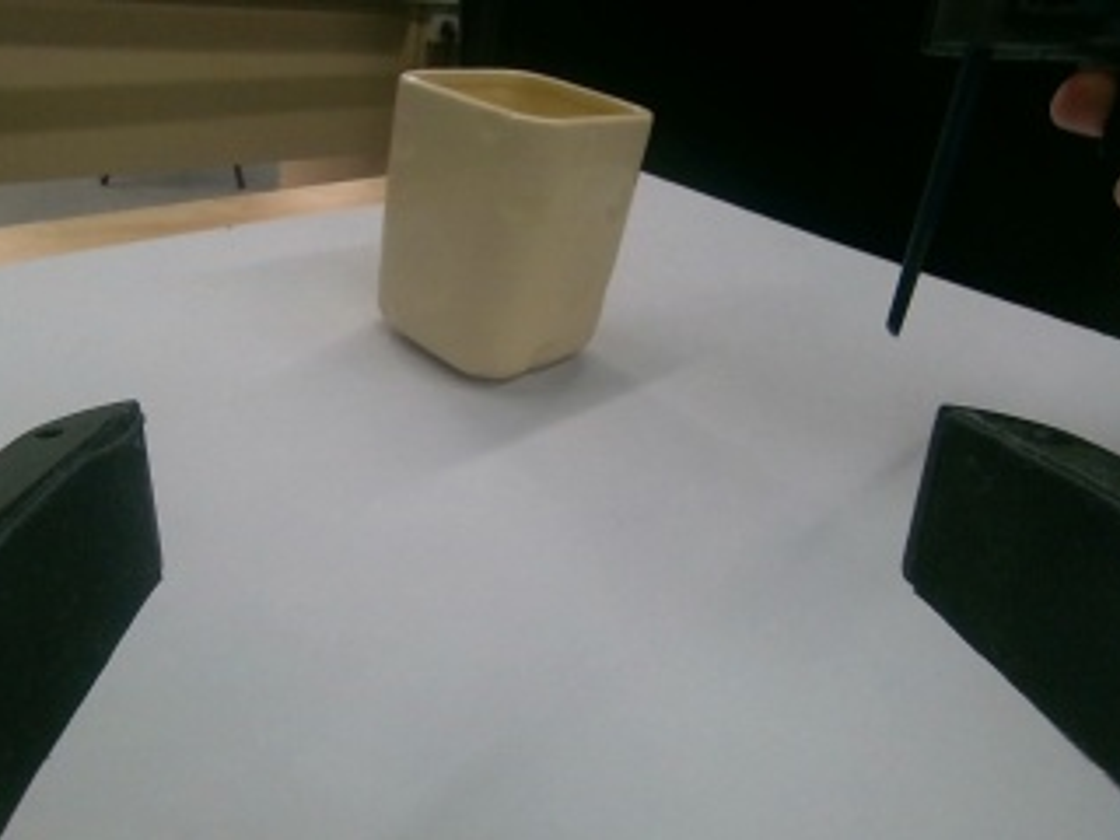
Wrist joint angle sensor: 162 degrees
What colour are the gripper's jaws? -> Black.
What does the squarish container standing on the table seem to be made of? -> Glazed ceramic, it seems.
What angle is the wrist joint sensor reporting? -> The wrist joint sensor reports 162 degrees.
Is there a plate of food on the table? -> No, there isn't.
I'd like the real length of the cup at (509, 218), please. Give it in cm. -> approx. 14.1 centimetres
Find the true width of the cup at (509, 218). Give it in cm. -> approx. 10.0 centimetres
